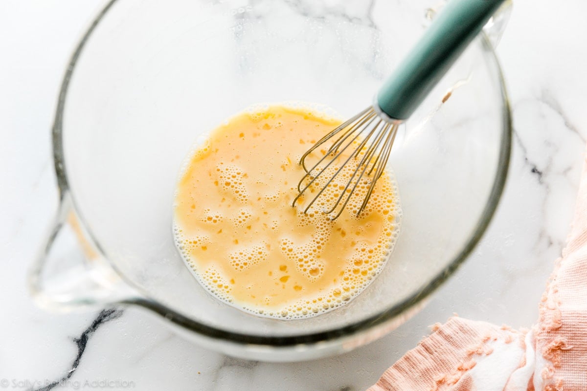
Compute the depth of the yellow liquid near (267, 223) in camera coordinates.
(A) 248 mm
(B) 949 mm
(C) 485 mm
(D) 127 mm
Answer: (C)
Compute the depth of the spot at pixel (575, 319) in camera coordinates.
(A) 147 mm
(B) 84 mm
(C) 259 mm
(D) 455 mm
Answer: (D)
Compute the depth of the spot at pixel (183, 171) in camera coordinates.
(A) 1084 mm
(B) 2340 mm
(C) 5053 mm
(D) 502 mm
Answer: (D)
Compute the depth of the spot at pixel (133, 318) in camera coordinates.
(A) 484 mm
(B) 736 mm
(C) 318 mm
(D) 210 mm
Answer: (A)
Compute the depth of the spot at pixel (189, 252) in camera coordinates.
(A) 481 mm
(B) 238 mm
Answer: (A)
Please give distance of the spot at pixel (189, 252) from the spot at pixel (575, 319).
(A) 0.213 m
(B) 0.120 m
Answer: (A)
